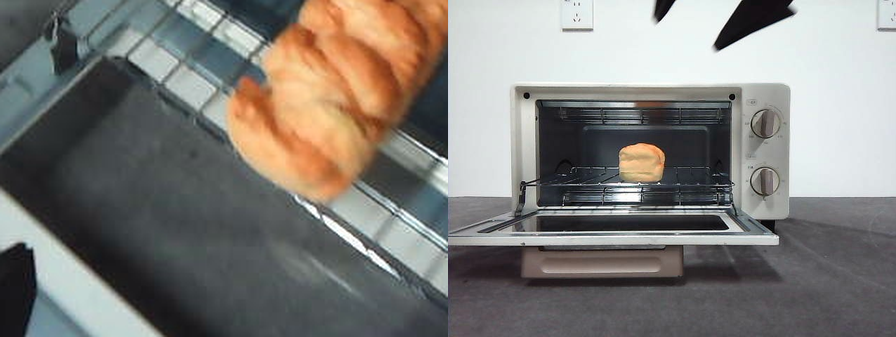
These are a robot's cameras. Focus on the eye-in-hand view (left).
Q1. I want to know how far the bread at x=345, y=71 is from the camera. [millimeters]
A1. 260 mm.

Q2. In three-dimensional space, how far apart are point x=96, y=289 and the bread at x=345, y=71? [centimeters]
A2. 15.1 cm.

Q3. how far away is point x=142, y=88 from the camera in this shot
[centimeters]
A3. 41.3 cm.

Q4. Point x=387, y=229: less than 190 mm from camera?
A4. No.

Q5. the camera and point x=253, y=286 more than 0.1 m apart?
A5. Yes.

